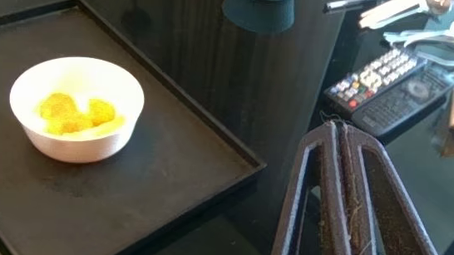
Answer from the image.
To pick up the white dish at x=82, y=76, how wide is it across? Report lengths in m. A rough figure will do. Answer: It measures about 0.12 metres.
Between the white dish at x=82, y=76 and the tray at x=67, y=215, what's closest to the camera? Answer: I'd say the tray.
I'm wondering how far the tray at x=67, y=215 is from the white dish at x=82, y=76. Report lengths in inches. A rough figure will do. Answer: Approximately 6 inches.
